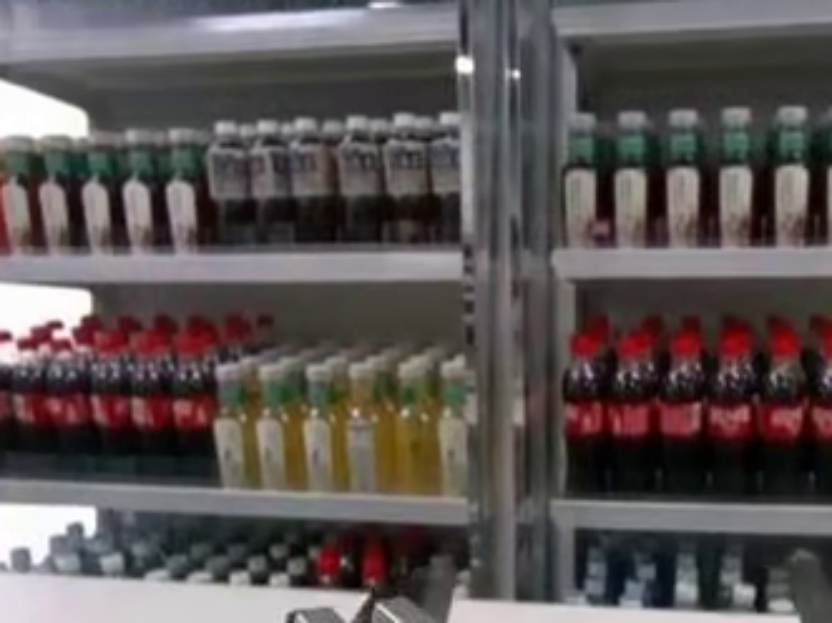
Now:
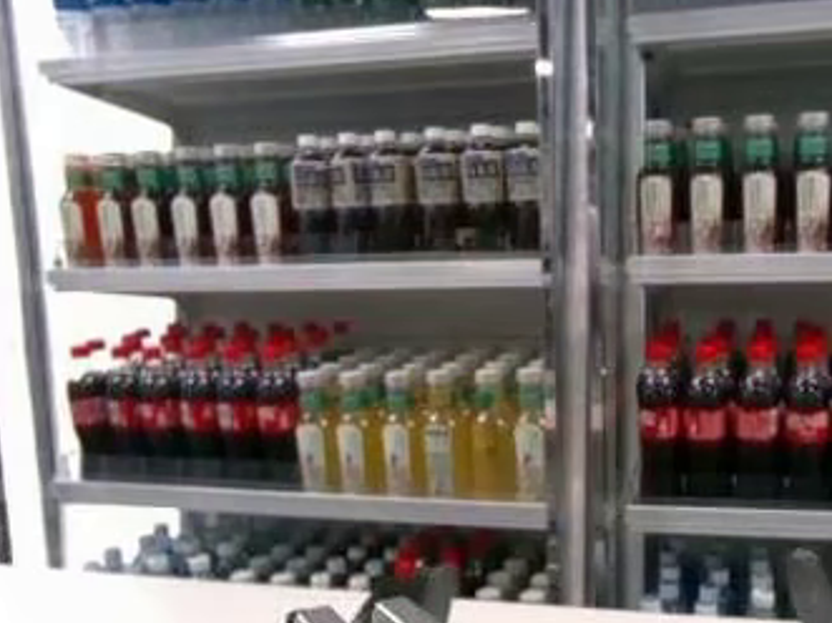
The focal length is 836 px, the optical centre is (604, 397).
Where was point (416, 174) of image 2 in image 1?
[337, 164]
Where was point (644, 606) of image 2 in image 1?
[571, 601]
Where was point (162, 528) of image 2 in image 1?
[76, 527]
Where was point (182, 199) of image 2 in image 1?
[93, 186]
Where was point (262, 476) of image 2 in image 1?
[178, 472]
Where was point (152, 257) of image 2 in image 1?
[61, 246]
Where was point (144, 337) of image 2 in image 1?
[55, 329]
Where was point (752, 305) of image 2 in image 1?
[677, 300]
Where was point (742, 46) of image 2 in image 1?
[667, 42]
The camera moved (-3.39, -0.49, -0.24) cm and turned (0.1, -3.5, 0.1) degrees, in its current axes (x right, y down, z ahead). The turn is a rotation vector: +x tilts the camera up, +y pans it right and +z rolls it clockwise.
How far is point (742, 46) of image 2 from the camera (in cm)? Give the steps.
Match in image 1: (667, 42)
Lens distortion: small
Corrected for the turn = (667, 42) rotated by (-0.1, 3.5, -0.1) degrees = (718, 41)
Disparity in x = 718 - 742 = -24 px
Pixels from centre = 718 - 604 = 114 px
Depth = (focal length × move right - pixels from centre × move ahead) / disparity = (836 × (-3.39) - 114 × (-0.24)) / (-24) = (-2834.04 - (-27.36)) / (-24) = -2806.68 / (-24) = 116.9 cm
